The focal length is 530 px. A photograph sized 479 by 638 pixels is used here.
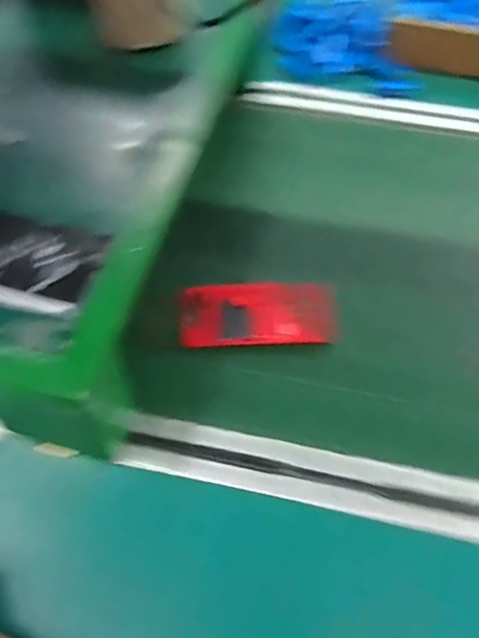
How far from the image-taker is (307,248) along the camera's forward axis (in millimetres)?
565

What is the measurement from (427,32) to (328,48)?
11.8 centimetres

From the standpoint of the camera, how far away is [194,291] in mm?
472

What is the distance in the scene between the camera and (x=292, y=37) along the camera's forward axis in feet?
2.191

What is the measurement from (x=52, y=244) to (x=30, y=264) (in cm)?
1.9

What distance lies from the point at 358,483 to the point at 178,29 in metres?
0.423

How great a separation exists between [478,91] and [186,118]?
1.336ft

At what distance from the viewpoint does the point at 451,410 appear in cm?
44.5

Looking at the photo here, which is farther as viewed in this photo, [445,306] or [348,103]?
[348,103]

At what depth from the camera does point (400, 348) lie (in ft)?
1.541

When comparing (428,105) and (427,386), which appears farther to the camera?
(428,105)

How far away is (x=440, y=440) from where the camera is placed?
0.443 meters

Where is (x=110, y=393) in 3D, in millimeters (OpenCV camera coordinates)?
(-82, 48, 344)

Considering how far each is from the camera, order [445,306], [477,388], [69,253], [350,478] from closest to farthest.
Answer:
[69,253]
[350,478]
[477,388]
[445,306]

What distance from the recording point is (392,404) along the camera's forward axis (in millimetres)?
459

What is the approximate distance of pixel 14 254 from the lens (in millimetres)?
351

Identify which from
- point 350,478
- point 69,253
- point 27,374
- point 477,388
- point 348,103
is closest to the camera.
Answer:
point 27,374

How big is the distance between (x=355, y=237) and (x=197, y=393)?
0.800 feet

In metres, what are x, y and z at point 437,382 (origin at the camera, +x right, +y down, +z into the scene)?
(0.169, 0.054, 0.454)

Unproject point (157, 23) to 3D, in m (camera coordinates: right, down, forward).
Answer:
(-0.073, -0.264, 0.474)

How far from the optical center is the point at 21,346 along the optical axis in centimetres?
32.0

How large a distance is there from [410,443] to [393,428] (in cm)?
1.8

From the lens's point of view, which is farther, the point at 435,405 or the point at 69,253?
the point at 435,405
